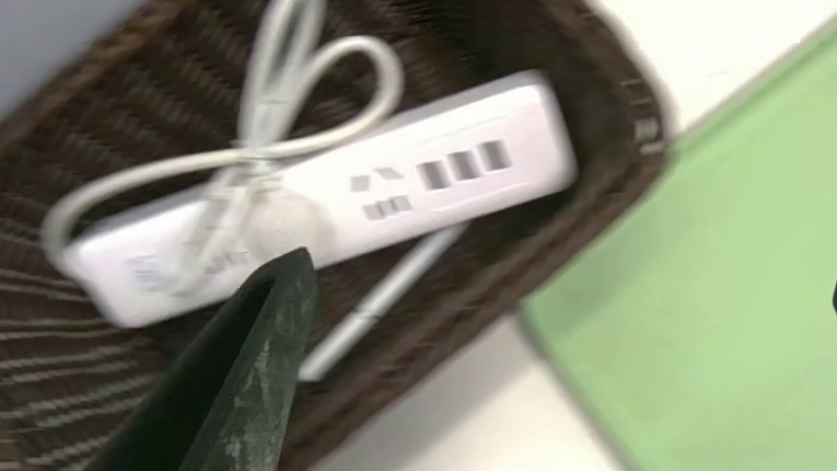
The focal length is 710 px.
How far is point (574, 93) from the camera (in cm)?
28.8
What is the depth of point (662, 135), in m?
0.253
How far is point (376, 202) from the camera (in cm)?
30.6
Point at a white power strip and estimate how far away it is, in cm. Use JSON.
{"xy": [468, 156], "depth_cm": 29.7}
